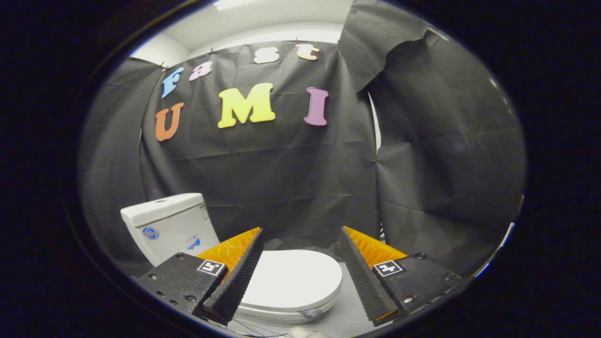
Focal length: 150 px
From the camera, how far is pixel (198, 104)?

0.813 m.

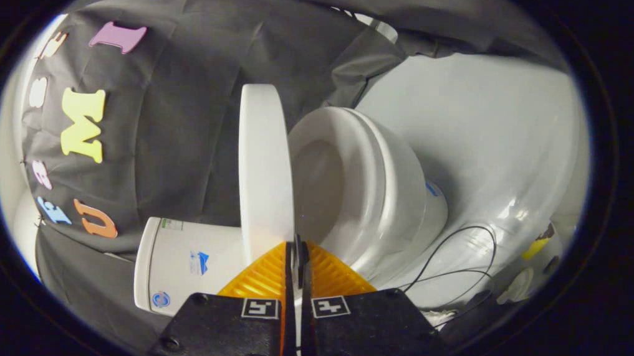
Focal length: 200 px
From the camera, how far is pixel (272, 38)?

0.688 m.

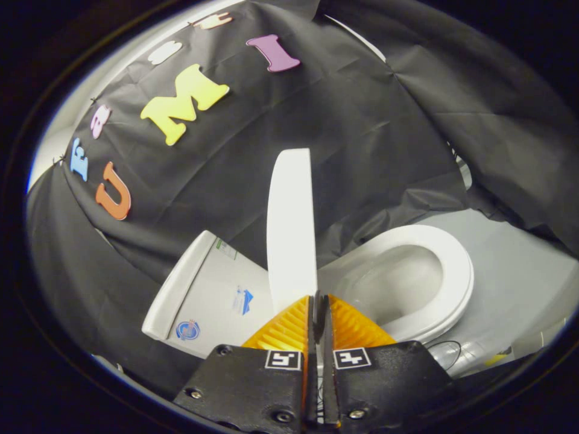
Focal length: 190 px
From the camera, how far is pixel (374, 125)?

0.836 m.

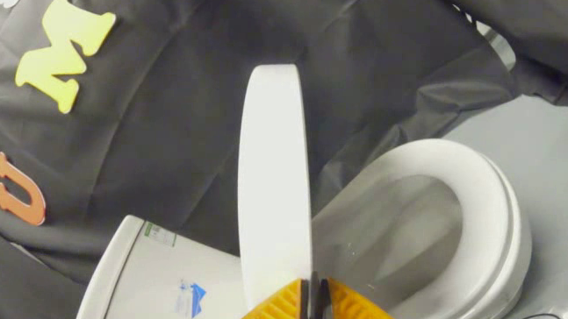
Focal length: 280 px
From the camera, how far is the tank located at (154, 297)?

0.376 m.

